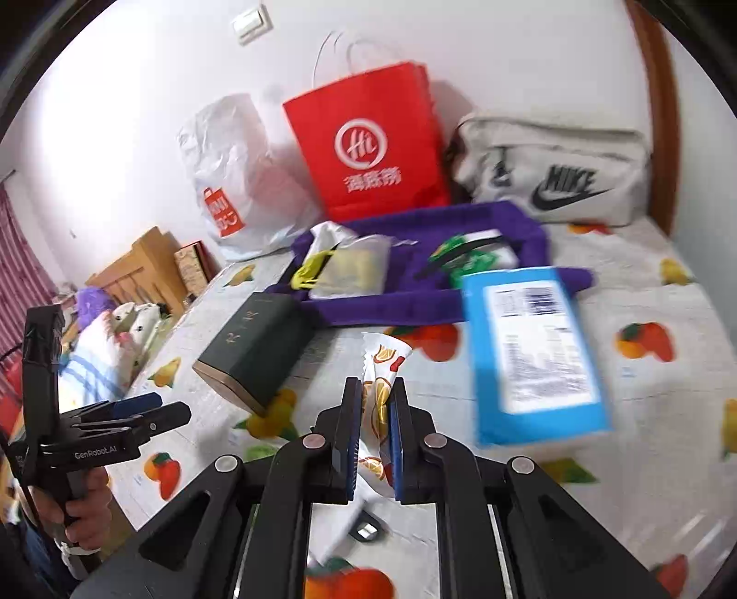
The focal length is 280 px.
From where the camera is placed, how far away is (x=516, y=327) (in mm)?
189

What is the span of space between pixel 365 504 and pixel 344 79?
1.716ft

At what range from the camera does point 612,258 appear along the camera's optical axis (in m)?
0.283

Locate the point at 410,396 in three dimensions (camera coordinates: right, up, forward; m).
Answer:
(0.032, -0.073, 0.241)

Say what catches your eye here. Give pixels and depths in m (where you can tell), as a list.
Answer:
- white snack packet [383,369]
- red paper bag [369,148]: 0.399 m
- blue box [530,350]: 0.172 m
- grey nike pouch [558,175]: 0.319 m
- green packet [470,263]: 0.295 m
- purple cloth [415,304]: 0.283 m

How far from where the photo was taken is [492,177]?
37.4cm

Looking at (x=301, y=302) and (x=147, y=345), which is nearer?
(x=301, y=302)

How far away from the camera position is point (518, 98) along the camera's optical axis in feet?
1.180

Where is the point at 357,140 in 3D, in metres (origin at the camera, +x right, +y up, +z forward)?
(-0.027, 0.277, 0.394)

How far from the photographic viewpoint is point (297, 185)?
49.4 cm

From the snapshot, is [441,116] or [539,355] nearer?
[539,355]

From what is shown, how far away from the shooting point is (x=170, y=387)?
334 millimetres

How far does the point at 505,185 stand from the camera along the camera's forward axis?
0.366 meters

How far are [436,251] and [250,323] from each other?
0.822ft

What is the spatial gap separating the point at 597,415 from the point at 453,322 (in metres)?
0.179

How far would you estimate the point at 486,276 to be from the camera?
235 millimetres

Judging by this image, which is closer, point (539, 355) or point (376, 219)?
point (539, 355)

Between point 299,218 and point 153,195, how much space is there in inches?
27.64
